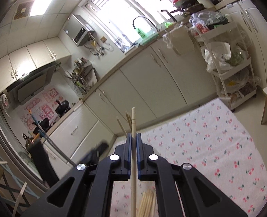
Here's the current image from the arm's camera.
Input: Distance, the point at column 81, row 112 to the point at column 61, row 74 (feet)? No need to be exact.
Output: 4ft
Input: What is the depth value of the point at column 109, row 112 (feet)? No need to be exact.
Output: 4ft
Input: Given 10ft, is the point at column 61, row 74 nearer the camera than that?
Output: yes
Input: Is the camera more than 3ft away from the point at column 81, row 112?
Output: yes
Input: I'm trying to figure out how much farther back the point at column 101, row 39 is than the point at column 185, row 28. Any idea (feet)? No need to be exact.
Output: 3ft
